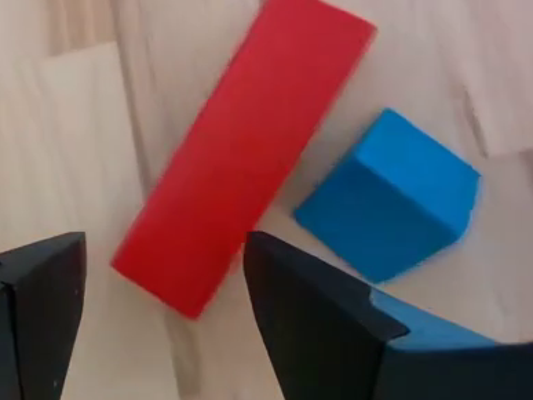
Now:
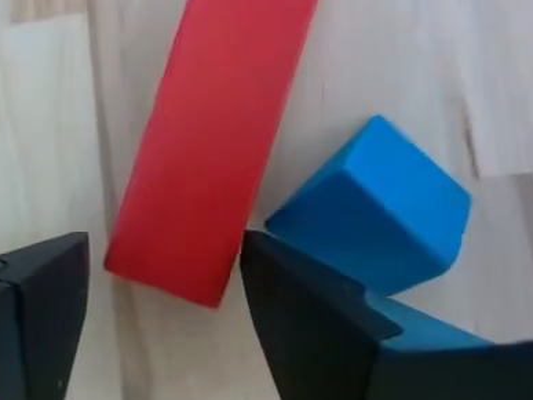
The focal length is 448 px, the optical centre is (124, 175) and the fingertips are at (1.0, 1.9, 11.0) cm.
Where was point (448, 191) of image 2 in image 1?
[457, 171]
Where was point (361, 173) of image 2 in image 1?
[375, 162]
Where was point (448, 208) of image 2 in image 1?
[458, 187]
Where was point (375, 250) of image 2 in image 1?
[393, 229]
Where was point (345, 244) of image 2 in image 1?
[365, 226]
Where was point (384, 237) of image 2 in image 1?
[400, 217]
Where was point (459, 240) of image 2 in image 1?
[468, 214]
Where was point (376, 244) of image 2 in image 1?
[394, 224]
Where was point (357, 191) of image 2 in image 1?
[373, 178]
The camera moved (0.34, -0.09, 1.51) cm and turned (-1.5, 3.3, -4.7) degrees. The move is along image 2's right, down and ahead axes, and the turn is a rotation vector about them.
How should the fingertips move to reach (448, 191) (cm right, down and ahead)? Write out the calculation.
Match in image 1: (457, 171)
Lens distortion: small
With the camera's turn undone = (457, 171) rotated by (1.5, -3.3, 4.7) degrees = (418, 185)
Disparity in x = 418 - 448 = -30 px
Pixels from centre = 418 - 124 = 294 px
Depth = (focal length * move right - pixels from centre * move ahead) / disparity = (448 * 0.34 - 294 * 1.51) / (-30) = (152.32 - 443.94) / (-30) = -291.62 / (-30) = 9.7 cm
Right of the camera = (x - centre x) * depth / focal length = (448 - 124) * 9.7 / 448 = 7.0 cm
Down from the camera = (y - centre y) * depth / focal length = (191 - 175) * 9.7 / 448 = 0.3 cm
Offset = (right, down, depth) - fingertips = (7.0, 0.3, 9.7) - (1.0, 1.9, 11.0) = (6.0, -1.6, -1.3) cm
Is that point where the fingertips would close? no
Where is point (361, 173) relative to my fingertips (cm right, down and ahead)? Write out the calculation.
Match in image 1: (375, 162)
Lens distortion: small
With the camera's turn undone = (375, 162) rotated by (1.5, -3.3, 4.7) degrees = (343, 170)
Disparity in x = 343 - 361 = -18 px
Pixels from centre = 343 - 124 = 219 px
Depth = (focal length * move right - pixels from centre * move ahead) / disparity = (448 * 0.34 - 219 * 1.51) / (-18) = (152.32 - 330.69) / (-18) = -178.37 / (-18) = 9.9 cm
Right of the camera = (x - centre x) * depth / focal length = (361 - 124) * 9.9 / 448 = 5.2 cm
Down from the camera = (y - centre y) * depth / focal length = (173 - 175) * 9.9 / 448 = 0.0 cm
Offset = (right, down, depth) - fingertips = (5.2, 0.0, 9.9) - (1.0, 1.9, 11.0) = (4.2, -1.9, -1.1) cm
Is that point where the fingertips would close? no
